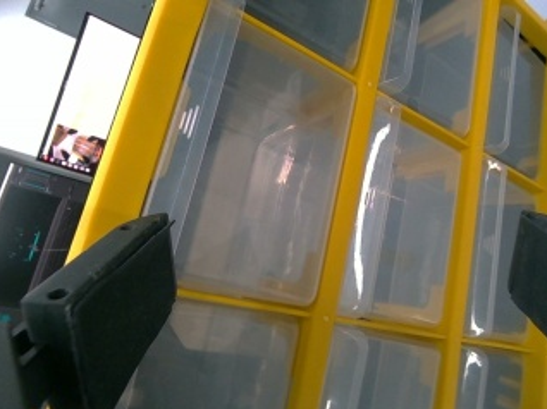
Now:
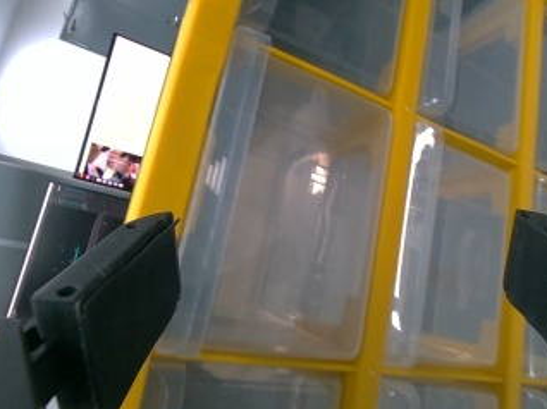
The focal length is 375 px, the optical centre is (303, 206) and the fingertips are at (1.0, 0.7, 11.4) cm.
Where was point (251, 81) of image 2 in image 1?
[224, 45]
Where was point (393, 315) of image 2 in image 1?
[348, 272]
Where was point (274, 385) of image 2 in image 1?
[237, 324]
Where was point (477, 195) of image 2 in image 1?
[432, 174]
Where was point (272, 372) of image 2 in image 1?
[236, 311]
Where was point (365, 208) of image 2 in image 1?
[326, 174]
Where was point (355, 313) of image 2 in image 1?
[313, 266]
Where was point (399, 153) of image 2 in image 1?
[360, 126]
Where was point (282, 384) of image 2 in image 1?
[245, 323]
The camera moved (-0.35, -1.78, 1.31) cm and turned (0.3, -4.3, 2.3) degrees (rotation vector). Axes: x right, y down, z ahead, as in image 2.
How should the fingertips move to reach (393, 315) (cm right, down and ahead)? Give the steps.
Match in image 1: (348, 272)
Lens distortion: small
Without the rotation = (348, 272) rotated by (-0.3, 4.3, -2.3) degrees = (380, 272)
Disparity in y = 272 - 315 = -43 px
Pixels from centre = 272 - 206 = 66 px
Depth = (focal length * move down - pixels from centre * move ahead) / disparity = (375 * (-1.78) - 66 * 1.31) / (-43) = (-667.5 - 86.46) / (-43) = -753.96 / (-43) = 17.5 cm
Right of the camera = (x - centre x) * depth / focal length = (393 - 303) * 17.5 / 375 = 4.2 cm
Down from the camera = (y - centre y) * depth / focal length = (315 - 206) * 17.5 / 375 = 5.1 cm
Offset = (right, down, depth) - fingertips = (4.2, 5.1, 17.5) - (1.0, 0.7, 11.4) = (3.2, 4.4, 6.1) cm
Between the fingers? no
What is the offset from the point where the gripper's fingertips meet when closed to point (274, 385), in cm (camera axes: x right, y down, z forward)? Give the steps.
Match in image 1: (237, 324)
Lens distortion: small
Without the rotation = (237, 324) rotated by (-0.3, 4.3, -2.3) degrees = (270, 327)
Disparity in y = 327 - 385 = -58 px
Pixels from centre = 327 - 206 = 121 px
Depth = (focal length * move down - pixels from centre * move ahead) / disparity = (375 * (-1.78) - 121 * 1.31) / (-58) = (-667.5 - 158.51) / (-58) = -826.01 / (-58) = 14.2 cm
Right of the camera = (x - centre x) * depth / focal length = (274 - 303) * 14.2 / 375 = -1.1 cm
Down from the camera = (y - centre y) * depth / focal length = (385 - 206) * 14.2 / 375 = 6.8 cm
Offset = (right, down, depth) - fingertips = (-1.1, 6.8, 14.2) - (1.0, 0.7, 11.4) = (-2.1, 6.1, 2.8) cm
Between the fingers? no
